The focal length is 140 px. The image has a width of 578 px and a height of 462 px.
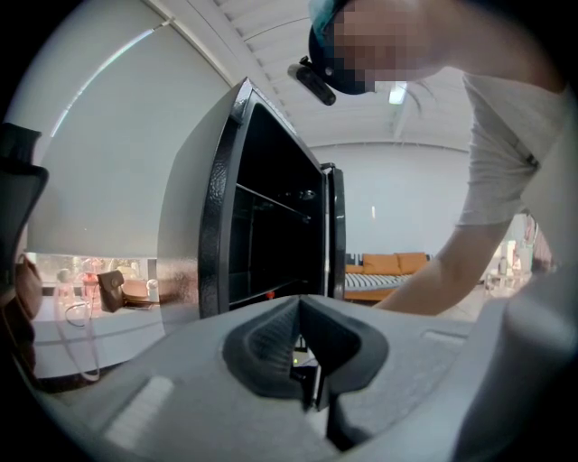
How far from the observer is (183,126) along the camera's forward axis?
2.520ft

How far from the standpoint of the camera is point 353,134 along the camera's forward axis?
85.01 inches

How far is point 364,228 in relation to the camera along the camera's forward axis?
2.056m

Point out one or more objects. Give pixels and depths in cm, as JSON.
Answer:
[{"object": "fridge door", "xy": [336, 235], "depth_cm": 42.2}, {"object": "open fridge", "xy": [271, 235], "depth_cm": 50.8}]

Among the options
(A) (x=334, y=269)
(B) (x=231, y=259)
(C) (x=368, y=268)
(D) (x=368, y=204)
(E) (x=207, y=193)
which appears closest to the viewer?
(E) (x=207, y=193)

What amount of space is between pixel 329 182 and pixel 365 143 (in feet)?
8.623

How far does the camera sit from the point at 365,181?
2.129m

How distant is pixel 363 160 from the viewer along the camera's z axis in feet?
7.125

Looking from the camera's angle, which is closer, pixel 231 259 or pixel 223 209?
pixel 223 209

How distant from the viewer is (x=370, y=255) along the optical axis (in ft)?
6.019

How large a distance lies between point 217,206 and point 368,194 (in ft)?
8.086

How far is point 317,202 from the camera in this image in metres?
0.435

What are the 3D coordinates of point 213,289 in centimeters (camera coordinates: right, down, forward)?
(-7.8, 6.0, 11.8)

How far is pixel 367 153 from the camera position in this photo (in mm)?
2155

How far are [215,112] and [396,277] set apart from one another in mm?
2138

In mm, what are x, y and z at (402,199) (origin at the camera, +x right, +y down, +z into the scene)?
(1849, -491, 1890)

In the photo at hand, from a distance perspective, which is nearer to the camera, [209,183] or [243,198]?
[209,183]

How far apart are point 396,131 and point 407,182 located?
0.937 m
